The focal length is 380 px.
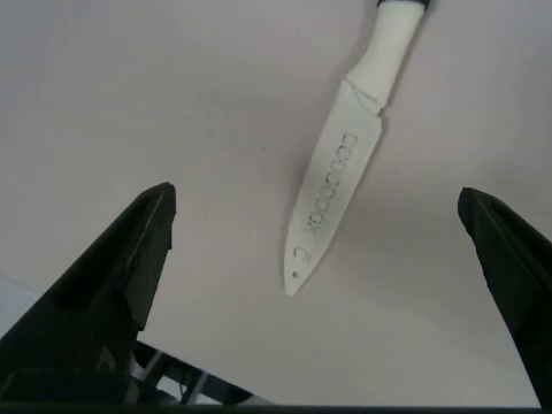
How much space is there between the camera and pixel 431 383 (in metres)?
0.21

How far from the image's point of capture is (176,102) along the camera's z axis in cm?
21.5

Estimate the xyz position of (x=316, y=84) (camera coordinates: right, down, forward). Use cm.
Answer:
(2.1, -6.4, 19.5)

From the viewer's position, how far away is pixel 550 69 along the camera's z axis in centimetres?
17.5

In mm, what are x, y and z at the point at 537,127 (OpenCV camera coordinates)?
(131, -40, 182)

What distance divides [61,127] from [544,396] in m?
0.26

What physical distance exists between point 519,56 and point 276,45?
12.0 cm

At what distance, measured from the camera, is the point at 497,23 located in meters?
0.18

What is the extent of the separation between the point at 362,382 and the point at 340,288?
2.24 inches

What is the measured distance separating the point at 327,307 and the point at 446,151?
0.357 ft

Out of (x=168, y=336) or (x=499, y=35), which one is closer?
(x=499, y=35)

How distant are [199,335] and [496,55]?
22.3cm

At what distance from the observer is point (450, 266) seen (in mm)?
201

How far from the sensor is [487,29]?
0.582 ft

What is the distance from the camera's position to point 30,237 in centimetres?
24.5

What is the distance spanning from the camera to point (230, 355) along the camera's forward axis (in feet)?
0.74

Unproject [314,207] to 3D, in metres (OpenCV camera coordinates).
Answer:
(0.021, 0.000, 0.203)

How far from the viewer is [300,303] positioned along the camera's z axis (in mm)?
220

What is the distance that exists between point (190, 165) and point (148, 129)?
0.03 m
